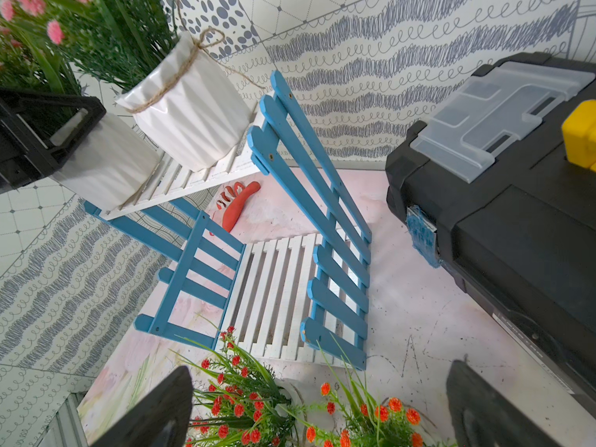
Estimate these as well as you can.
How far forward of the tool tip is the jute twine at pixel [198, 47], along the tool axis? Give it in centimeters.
20.1
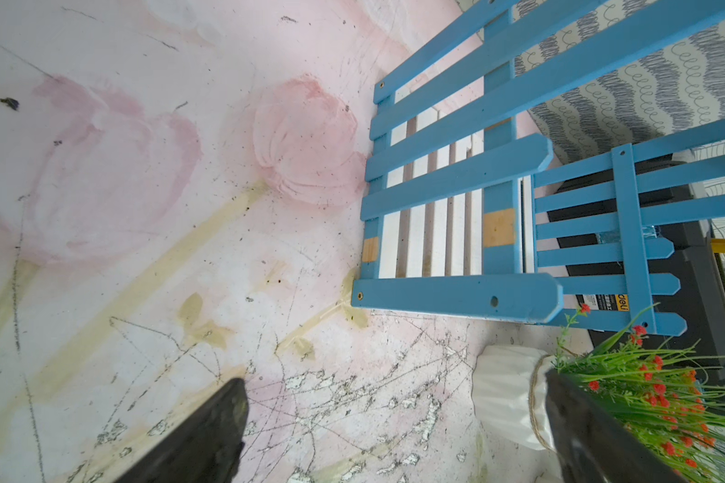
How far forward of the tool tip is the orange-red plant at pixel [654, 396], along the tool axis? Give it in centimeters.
10.3
